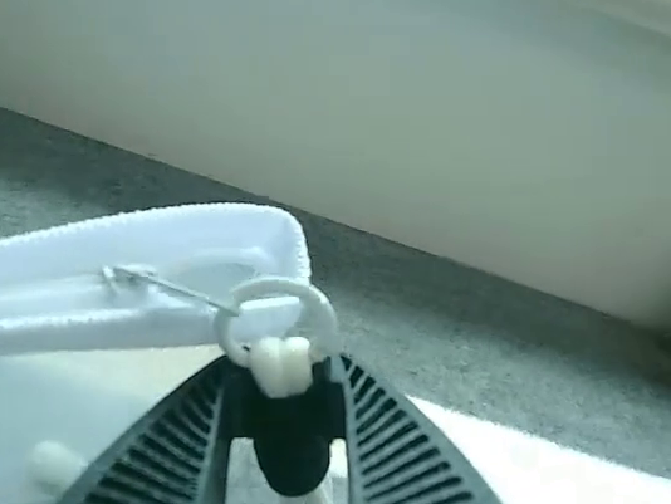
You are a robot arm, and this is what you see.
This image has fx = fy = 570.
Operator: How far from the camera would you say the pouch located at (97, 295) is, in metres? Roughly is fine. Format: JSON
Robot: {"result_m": 0.11}
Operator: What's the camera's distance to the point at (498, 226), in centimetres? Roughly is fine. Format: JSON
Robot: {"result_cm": 50}
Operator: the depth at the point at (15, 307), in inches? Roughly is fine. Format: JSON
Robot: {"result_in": 4}
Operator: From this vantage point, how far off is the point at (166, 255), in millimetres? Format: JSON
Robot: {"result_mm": 110}
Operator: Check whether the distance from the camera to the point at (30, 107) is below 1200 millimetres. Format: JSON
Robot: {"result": true}
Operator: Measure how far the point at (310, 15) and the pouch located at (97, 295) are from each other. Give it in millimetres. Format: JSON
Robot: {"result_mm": 375}
